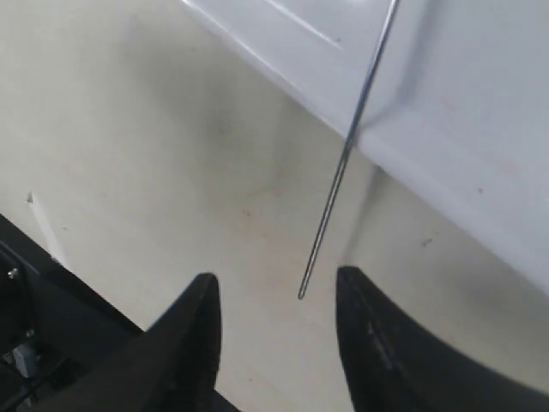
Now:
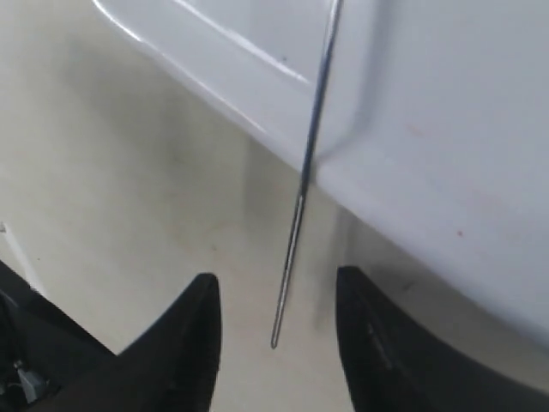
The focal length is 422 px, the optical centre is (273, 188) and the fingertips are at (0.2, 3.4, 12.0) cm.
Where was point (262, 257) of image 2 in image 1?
[296, 218]
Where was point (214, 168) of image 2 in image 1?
[259, 137]
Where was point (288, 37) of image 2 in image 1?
[344, 21]
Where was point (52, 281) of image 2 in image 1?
[75, 252]
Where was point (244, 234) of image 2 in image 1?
[281, 199]
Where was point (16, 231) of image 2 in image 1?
[43, 200]
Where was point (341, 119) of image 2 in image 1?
[385, 92]
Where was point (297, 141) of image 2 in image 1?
[345, 111]
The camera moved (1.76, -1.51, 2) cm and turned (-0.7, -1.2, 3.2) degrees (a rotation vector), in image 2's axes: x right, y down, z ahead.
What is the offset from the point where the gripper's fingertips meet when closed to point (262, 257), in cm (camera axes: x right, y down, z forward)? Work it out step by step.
Same point in image 1: (296, 218)
Lens distortion: small
With the camera's turn undone = (296, 218) rotated by (0.7, 1.2, -3.2) degrees = (306, 211)
Shift in y = 211 - 257 = -46 px
Pixels from centre = 211 - 188 = 23 px
Depth = (focal length * move down - pixels from centre * move ahead) / shift = (422 * (-1.51) - 23 * 2) / (-46) = (-637.22 - 46) / (-46) = -683.22 / (-46) = 14.9 cm
Right of the camera = (x - centre x) * depth / focal length = (262 - 273) * 14.9 / 422 = -0.4 cm
Down from the camera = (y - centre y) * depth / focal length = (257 - 188) * 14.9 / 422 = 2.4 cm
Offset = (right, down, depth) - fingertips = (-0.4, 2.4, 14.9) - (0.2, 3.4, 12.0) = (-0.6, -1.0, 2.9) cm
Between the fingers? no
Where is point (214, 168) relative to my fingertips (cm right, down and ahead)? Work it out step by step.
Same point in image 1: (259, 137)
Lens distortion: small
With the camera's turn undone = (259, 137) rotated by (0.7, 1.2, -3.2) degrees = (265, 132)
Shift in x = 265 - 214 = 51 px
Pixels from centre = 265 - 273 = -8 px
Depth = (focal length * move right - pixels from centre * move ahead) / shift = (422 * 1.76 - (-8) * 2) / 51 = (742.72 - (-16)) / 51 = 758.72 / 51 = 14.9 cm
Right of the camera = (x - centre x) * depth / focal length = (214 - 273) * 14.9 / 422 = -2.1 cm
Down from the camera = (y - centre y) * depth / focal length = (168 - 188) * 14.9 / 422 = -0.7 cm
Offset = (right, down, depth) - fingertips = (-2.1, -0.7, 14.9) - (0.2, 3.4, 12.0) = (-2.3, -4.1, 2.9) cm
Between the fingers? no
